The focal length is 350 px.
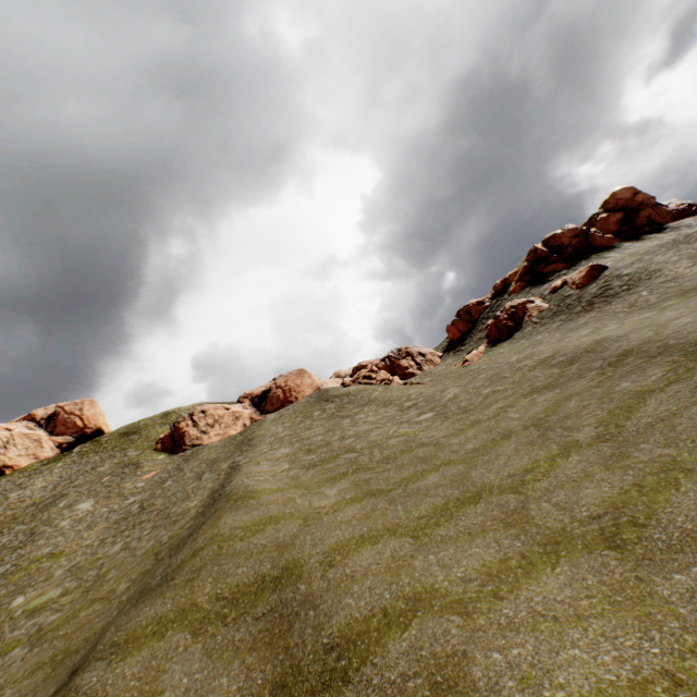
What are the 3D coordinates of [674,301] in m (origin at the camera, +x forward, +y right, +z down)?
(18.61, 17.42, -2.53)

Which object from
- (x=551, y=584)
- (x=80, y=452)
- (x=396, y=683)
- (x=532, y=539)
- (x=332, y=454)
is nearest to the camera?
(x=396, y=683)

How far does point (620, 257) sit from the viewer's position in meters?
30.9

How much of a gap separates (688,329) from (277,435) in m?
27.0

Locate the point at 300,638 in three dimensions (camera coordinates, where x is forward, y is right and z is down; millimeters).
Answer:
(7387, -1027, 6152)

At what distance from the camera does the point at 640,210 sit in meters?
41.3

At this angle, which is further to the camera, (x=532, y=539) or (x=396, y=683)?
(x=532, y=539)

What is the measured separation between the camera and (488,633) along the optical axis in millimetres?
5539

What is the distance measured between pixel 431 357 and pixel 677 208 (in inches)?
1316

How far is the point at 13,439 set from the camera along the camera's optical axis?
197 feet

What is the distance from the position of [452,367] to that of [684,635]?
1367 inches

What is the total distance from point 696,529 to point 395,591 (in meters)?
5.52

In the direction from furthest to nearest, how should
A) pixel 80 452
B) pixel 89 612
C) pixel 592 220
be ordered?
pixel 80 452 → pixel 592 220 → pixel 89 612

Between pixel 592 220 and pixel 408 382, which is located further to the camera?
pixel 592 220

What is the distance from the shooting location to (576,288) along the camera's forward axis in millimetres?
30125

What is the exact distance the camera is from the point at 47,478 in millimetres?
48812

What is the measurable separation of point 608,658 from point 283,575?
25.1 ft

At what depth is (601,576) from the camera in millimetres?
5910

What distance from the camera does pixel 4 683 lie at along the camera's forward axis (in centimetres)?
1184

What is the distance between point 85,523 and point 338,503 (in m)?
27.8

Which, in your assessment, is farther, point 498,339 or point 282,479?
point 498,339

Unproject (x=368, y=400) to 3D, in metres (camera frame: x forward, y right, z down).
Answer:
(31.69, 1.83, 4.70)

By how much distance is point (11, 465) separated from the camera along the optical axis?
186ft
